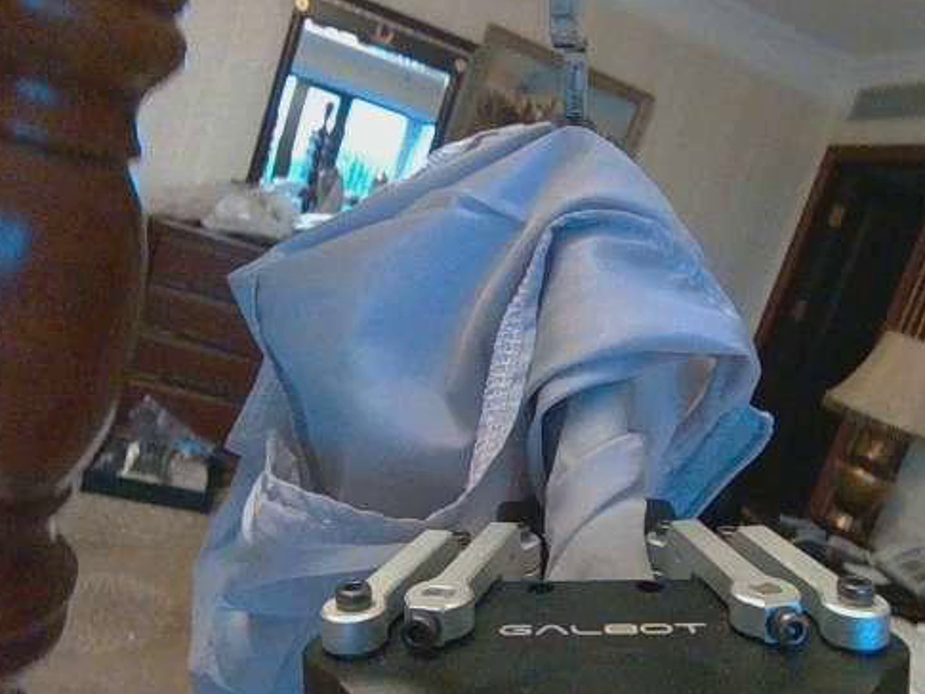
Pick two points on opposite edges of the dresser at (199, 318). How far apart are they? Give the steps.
Real span ≈ 70.1 cm
Opposite edges: (184, 420), (213, 234)
Span in pixels = √((213 − 184)² + (420 − 234)²) = 188 px
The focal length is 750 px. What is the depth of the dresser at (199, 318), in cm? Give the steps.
Depth = focal length × real span ÷ span in pixels = 750 × 70.1 ÷ 188 = 279.7 cm
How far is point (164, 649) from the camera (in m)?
1.906
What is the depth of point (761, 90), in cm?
357.8
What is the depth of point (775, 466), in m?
3.713
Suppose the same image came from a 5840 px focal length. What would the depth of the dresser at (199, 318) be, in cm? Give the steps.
Depth = focal length × real span ÷ span in pixels = 5840 × 70.1 ÷ 188 = 2177.6 cm
